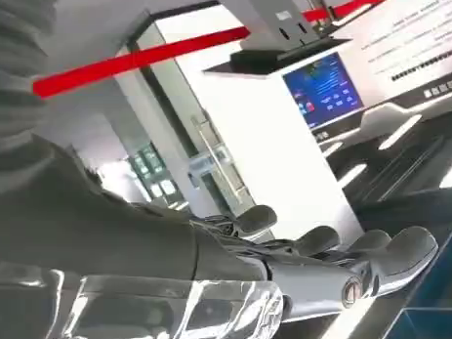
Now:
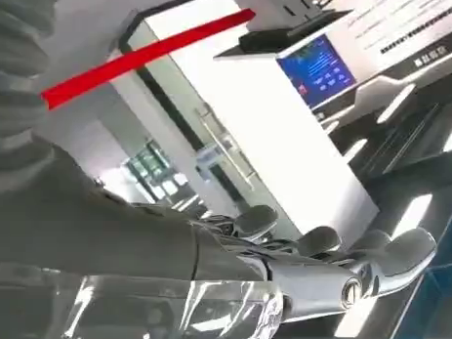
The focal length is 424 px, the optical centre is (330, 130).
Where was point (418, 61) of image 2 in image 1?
[427, 92]
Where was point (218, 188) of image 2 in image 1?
[207, 197]
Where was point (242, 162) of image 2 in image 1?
[233, 175]
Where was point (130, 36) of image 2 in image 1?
[139, 35]
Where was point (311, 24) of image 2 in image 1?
[307, 49]
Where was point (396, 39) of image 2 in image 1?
[408, 68]
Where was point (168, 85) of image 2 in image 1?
[170, 88]
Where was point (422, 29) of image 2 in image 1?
[435, 61]
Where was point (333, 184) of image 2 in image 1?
[323, 207]
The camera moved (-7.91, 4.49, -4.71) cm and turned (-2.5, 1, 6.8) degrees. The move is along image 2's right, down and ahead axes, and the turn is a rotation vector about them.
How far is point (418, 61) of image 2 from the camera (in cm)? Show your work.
Same point in image 1: (427, 92)
Lens distortion: small
With the camera's turn undone = (427, 92) rotated by (2.5, -1, -6.8) degrees = (413, 63)
Disparity in x = 413 - 418 = -5 px, too small to triangulate
Depth by eye: about 692.1 cm
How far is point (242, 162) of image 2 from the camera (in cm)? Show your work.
Same point in image 1: (233, 175)
Lens distortion: small
With the camera's turn undone = (233, 175) rotated by (2.5, -1, -6.8) degrees = (231, 168)
Disparity in x = 231 - 242 = -11 px
Pixels from centre = 231 - 330 = -99 px
Depth = (focal length * move right - pixels from centre * move ahead) / disparity = (424 * (-7.91) - (-99) * (-4.71)) / (-11) = (-3353.84 - 466.29) / (-11) = -3820.13 / (-11) = 347.3 cm
